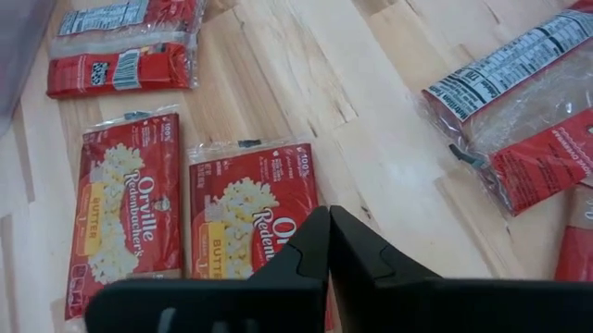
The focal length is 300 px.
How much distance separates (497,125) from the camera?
0.19 meters

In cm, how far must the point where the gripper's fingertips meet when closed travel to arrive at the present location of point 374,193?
12.0

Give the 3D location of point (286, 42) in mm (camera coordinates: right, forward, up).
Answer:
(-12, 271, 114)

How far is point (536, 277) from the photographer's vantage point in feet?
0.61

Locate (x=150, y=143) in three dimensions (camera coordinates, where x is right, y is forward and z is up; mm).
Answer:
(-129, 258, 21)

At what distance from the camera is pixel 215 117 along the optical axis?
0.878 feet

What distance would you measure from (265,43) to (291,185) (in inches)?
5.53

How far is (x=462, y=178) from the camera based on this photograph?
8.29 inches

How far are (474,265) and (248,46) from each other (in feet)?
0.83

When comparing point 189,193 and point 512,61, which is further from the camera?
point 189,193

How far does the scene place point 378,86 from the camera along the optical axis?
0.24 meters

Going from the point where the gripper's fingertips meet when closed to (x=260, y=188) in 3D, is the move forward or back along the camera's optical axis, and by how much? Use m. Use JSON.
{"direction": "forward", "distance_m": 0.120}

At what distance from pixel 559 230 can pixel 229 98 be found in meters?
0.26

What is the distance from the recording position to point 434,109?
0.22m

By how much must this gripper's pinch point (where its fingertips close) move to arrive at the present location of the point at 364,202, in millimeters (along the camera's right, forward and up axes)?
(37, 112, -7)

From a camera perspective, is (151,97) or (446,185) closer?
(446,185)

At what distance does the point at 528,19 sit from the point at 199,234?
0.992 feet

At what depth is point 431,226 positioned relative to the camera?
207 millimetres

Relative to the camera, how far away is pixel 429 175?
8.50 inches

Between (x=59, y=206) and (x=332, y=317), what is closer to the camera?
(x=332, y=317)

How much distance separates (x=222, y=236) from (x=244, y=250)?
20 mm

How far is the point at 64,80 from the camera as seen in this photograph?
0.29 m

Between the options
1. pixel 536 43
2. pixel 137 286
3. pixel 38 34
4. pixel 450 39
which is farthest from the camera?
pixel 38 34

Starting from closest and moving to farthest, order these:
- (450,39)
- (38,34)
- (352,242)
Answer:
(352,242) < (450,39) < (38,34)

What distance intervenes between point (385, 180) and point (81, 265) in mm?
253

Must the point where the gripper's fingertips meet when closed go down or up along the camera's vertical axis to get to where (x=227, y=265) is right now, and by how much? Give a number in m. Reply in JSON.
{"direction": "down", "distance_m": 0.054}

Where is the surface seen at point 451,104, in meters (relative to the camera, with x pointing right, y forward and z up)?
(0.103, 0.203, 0.043)
